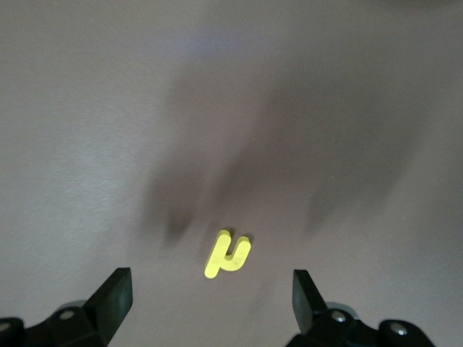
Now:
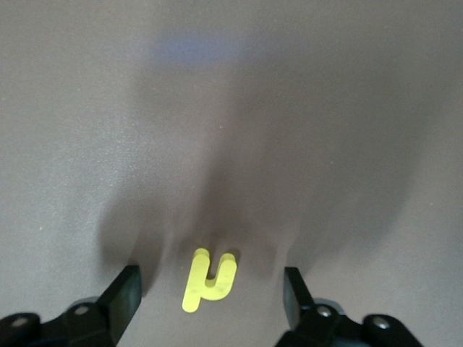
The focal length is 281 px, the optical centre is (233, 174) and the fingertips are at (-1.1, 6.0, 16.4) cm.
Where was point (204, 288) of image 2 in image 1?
[223, 261]
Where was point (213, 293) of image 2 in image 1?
[229, 265]
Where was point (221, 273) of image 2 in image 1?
[238, 251]
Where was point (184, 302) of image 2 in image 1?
[206, 269]
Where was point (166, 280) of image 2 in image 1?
[193, 252]
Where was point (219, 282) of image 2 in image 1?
[235, 257]
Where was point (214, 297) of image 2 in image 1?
[230, 268]
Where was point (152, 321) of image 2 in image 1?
[178, 282]
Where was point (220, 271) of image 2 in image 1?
[237, 249]
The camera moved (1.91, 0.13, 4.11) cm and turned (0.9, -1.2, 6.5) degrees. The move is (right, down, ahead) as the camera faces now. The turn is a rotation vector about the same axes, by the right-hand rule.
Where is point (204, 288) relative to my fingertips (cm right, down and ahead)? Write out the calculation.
Match in image 1: (223, 261)
Lens distortion: small
Without the rotation = (223, 261) rotated by (-0.9, 1.2, -6.5) degrees = (239, 266)
Parallax in x = 239 - 204 = 35 px
Pixels from centre = 239 - 233 = 6 px
Depth = (focal length * move right - pixels from centre * move ahead) / parallax = (281 * 1.91 - 6 * 4.11) / 35 = (536.71 - 24.66) / 35 = 512.05 / 35 = 14.6 cm
Right of the camera = (x - centre x) * depth / focal length = (204 - 233) * 14.6 / 281 = -1.5 cm
Down from the camera = (y - centre y) * depth / focal length = (288 - 174) * 14.6 / 281 = 5.9 cm
From the fingertips = (right, down, depth) - fingertips = (-1.5, 5.9, 14.6) - (-1.1, 6.0, 16.4) = (-0.4, -0.1, -1.8) cm
If I closed now, would that point be between the fingertips? yes
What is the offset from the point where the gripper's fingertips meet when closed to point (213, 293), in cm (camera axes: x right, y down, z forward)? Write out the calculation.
Match in image 1: (229, 265)
Lens distortion: small
Without the rotation = (229, 265) rotated by (-0.9, 1.2, -6.5) degrees = (246, 269)
Parallax in x = 246 - 213 = 33 px
Pixels from centre = 246 - 233 = 13 px
Depth = (focal length * move right - pixels from centre * move ahead) / parallax = (281 * 1.91 - 13 * 4.11) / 33 = (536.71 - 53.43) / 33 = 483.28 / 33 = 14.6 cm
Right of the camera = (x - centre x) * depth / focal length = (213 - 233) * 14.6 / 281 = -1.0 cm
Down from the camera = (y - centre y) * depth / focal length = (293 - 174) * 14.6 / 281 = 6.2 cm
From the fingertips = (right, down, depth) - fingertips = (-1.0, 6.2, 14.6) - (-1.1, 6.0, 16.4) = (0.1, 0.2, -1.8) cm
If I closed now, would that point be between the fingertips? yes
